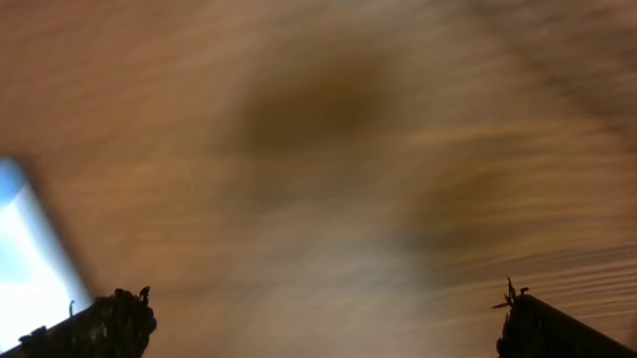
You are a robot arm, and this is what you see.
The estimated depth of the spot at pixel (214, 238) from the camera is 0.205 meters.
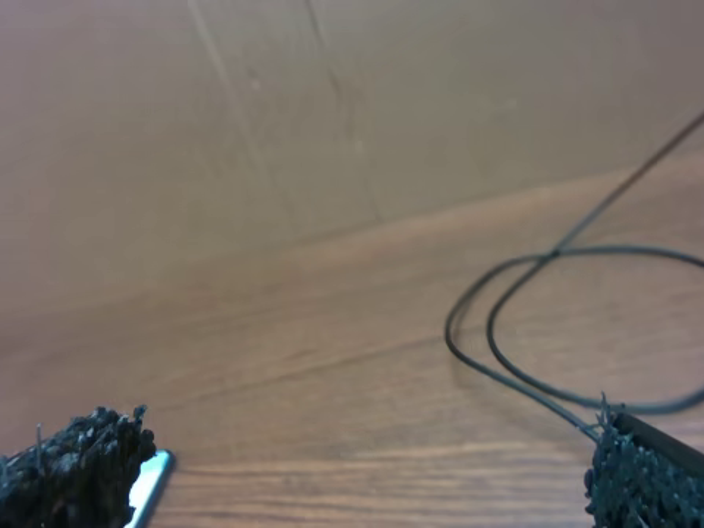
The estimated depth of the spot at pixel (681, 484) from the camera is 0.069 meters.
